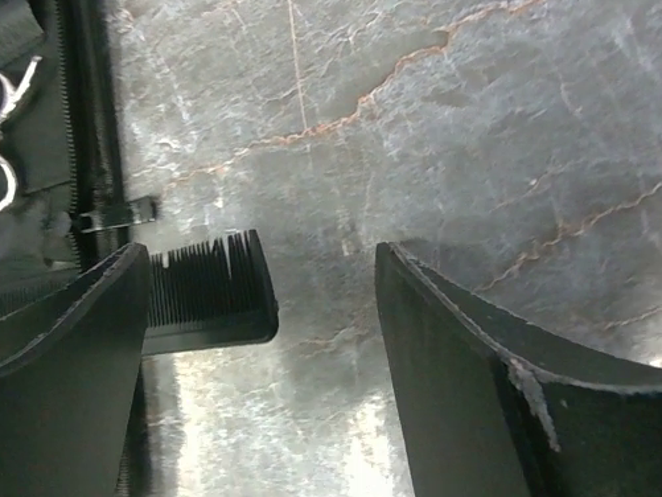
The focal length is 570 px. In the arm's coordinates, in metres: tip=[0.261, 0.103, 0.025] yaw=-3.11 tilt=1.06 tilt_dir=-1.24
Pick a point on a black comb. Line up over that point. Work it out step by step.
Black comb: at (213, 287)
Going straight down, the gripper lands at: (297, 254)
Offset right in the picture ≈ -0.019 m
Offset up in the picture ≈ -0.009 m
Picture right, in the arm's axes = (cos(yaw), sin(yaw)) = (cos(-3.11), sin(-3.11)) = (-1.000, -0.032)
Picture up, in the arm's axes = (-sin(yaw), cos(yaw)) = (0.032, -1.000)
Move = offset right * picture right + offset up * picture up = -0.019 * (-1.000, -0.032) + (-0.009) * (0.032, -1.000) = (0.019, 0.010) m
New position = tip + move = (0.261, 0.103) + (0.019, 0.010) = (0.280, 0.113) m
Distance to move = sqrt(0.019^2 + 0.010^2) = 0.021 m
Lined up already (within 0.02 m)? 0.021 >= 0.02, so no
